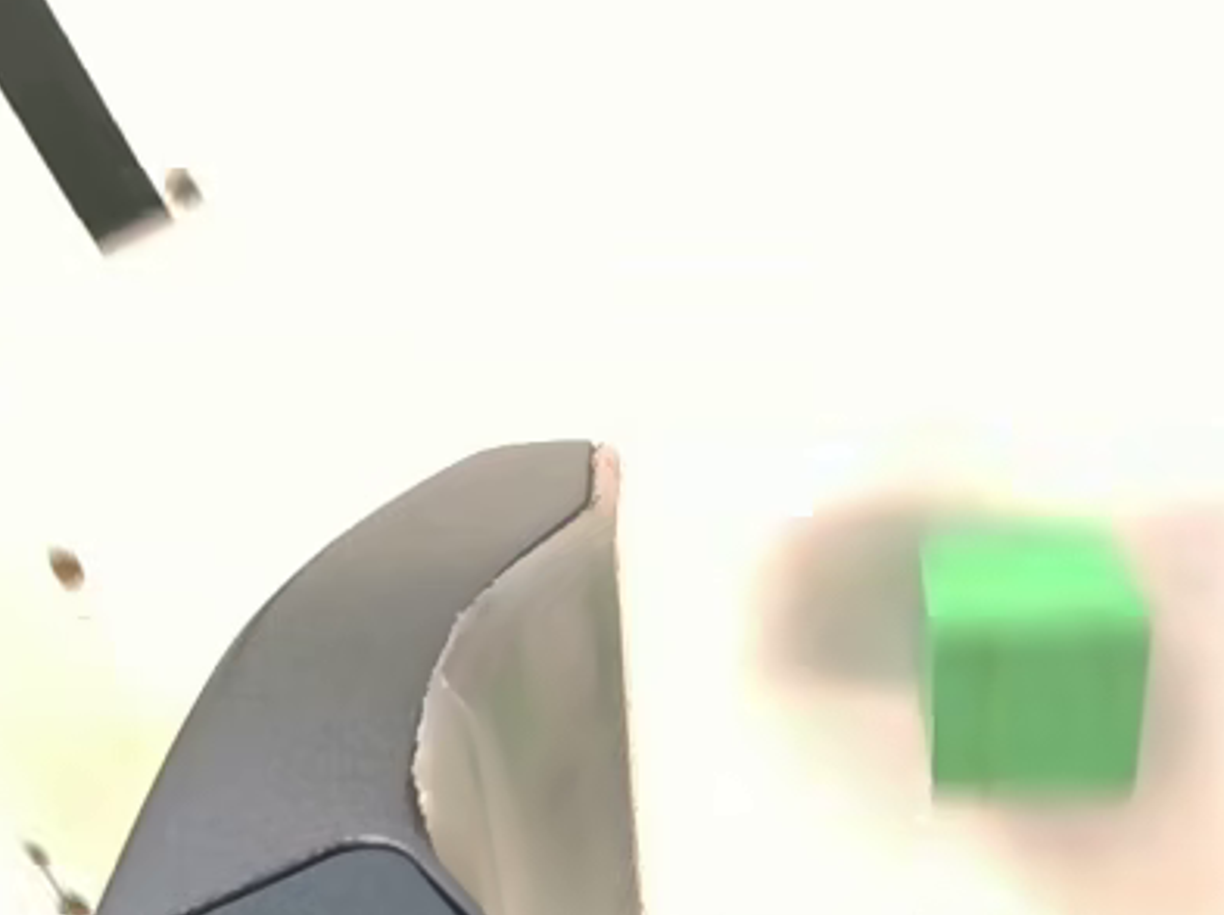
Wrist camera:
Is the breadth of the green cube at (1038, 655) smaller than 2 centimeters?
no
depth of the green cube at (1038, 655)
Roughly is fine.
approx. 23 centimeters
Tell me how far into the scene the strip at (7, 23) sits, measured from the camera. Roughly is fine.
approx. 24 centimeters
